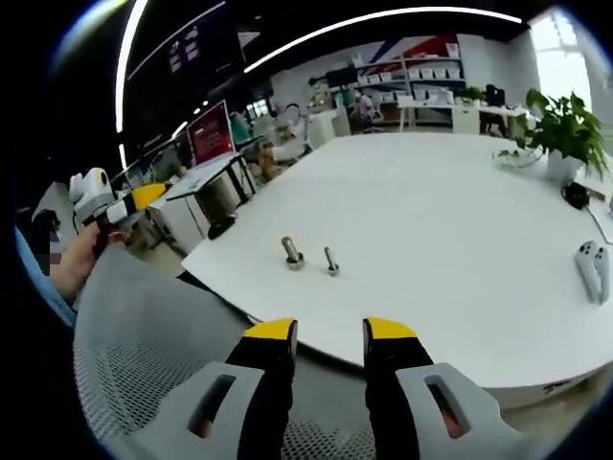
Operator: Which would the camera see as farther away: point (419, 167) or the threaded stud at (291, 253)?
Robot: point (419, 167)
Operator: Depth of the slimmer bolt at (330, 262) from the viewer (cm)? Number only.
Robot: 35.7
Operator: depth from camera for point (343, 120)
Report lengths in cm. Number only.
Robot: 375.4
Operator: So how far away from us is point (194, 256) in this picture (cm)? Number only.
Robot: 56.5
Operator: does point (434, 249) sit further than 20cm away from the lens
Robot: yes
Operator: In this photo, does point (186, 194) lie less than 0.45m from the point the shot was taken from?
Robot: no
